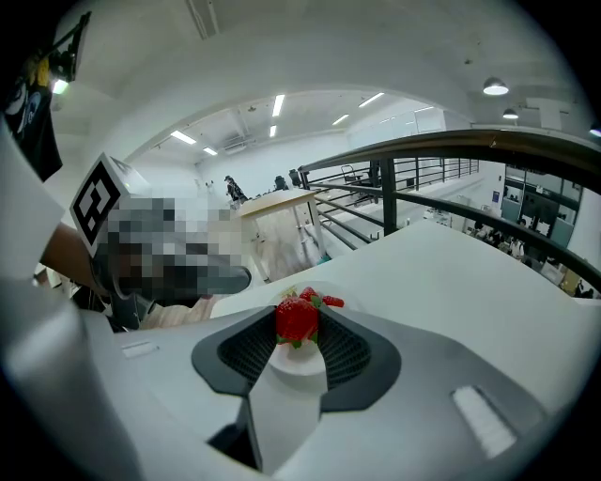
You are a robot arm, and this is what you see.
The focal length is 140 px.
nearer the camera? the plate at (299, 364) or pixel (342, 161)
the plate at (299, 364)

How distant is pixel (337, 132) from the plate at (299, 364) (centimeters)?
around 748.9 centimeters

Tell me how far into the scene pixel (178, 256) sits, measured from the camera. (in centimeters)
around 9.6 centimeters

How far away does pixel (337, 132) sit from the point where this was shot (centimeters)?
around 544.8 centimeters

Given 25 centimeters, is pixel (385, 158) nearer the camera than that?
no

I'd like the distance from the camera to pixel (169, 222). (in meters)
around 0.132 meters

